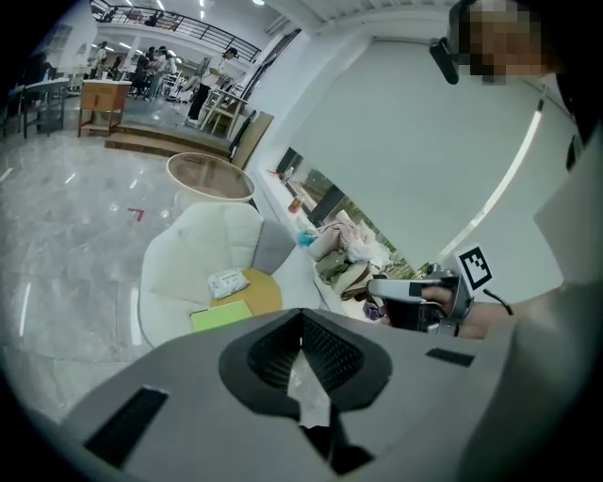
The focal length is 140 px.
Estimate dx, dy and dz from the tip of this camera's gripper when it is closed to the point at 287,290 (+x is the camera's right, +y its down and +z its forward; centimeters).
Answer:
(-8.4, 23.4, 67.8)

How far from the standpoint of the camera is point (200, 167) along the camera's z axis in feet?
3.083

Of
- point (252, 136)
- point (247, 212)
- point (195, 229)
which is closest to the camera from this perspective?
point (195, 229)

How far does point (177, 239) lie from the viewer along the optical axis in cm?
47.7

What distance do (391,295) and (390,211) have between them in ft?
2.612

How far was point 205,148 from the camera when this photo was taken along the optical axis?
172.8 centimetres

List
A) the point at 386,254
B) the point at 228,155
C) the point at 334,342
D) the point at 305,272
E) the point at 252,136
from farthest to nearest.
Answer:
1. the point at 228,155
2. the point at 252,136
3. the point at 386,254
4. the point at 305,272
5. the point at 334,342

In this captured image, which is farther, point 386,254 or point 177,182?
point 386,254

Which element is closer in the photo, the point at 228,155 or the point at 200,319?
the point at 200,319

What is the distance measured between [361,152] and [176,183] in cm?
119.1

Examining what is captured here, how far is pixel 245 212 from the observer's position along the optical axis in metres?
0.757

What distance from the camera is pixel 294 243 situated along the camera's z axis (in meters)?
0.943

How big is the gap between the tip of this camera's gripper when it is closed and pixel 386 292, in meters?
0.125

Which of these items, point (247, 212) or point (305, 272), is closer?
point (247, 212)

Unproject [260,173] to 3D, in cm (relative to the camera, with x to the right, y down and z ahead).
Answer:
(-46.5, -76.9, 151.4)

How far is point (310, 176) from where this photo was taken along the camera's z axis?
169.0 centimetres

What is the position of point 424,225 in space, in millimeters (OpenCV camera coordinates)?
(690, -84, 649)

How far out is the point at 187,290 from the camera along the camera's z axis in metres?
0.455

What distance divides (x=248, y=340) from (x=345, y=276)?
2.479 feet

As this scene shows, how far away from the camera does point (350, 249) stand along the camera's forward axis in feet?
2.536

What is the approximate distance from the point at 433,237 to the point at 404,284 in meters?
0.742

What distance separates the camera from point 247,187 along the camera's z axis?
1.013 meters

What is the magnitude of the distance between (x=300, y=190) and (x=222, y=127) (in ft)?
7.403

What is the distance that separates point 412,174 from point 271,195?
44.47 inches

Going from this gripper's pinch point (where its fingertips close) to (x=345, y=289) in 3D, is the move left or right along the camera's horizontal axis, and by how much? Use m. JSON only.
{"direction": "right", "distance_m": 0.233}

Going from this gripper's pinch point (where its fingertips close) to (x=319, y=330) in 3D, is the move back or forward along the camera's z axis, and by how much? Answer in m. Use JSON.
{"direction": "back", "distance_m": 0.027}

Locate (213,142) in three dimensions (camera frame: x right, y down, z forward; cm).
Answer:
(-142.1, -159.3, 182.6)
